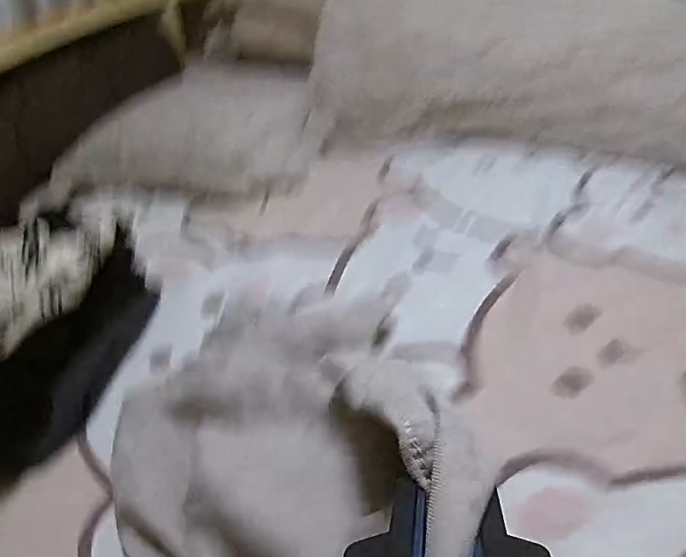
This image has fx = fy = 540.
the point at (x=458, y=371) vs the point at (x=407, y=279) farther: the point at (x=407, y=279)
more distant of the point at (x=574, y=16) / the point at (x=598, y=224): the point at (x=574, y=16)
the point at (x=598, y=224)–the point at (x=610, y=259) distance: 7.6 cm
more distant of the point at (x=509, y=465) / the point at (x=610, y=259): the point at (x=610, y=259)
the point at (x=580, y=210) depth estimate: 60.7 cm
